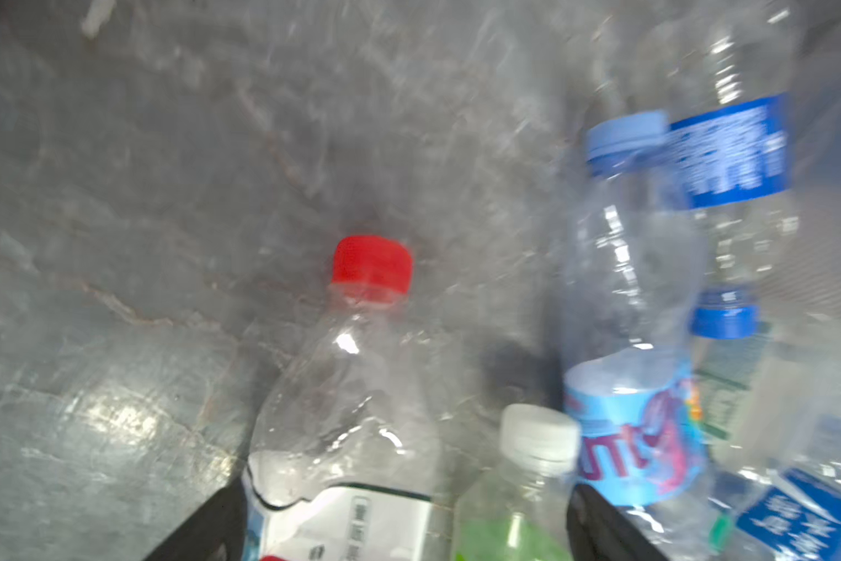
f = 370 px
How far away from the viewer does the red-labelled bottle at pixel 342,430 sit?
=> 12.4 centimeters
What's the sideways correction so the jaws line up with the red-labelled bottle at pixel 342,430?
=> 1.7 centimeters left
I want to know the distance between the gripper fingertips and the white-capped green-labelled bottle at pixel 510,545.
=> 9.1 centimeters
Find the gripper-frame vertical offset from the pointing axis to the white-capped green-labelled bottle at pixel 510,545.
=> 6.9 centimeters down
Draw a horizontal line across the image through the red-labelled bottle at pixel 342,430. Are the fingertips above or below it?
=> below
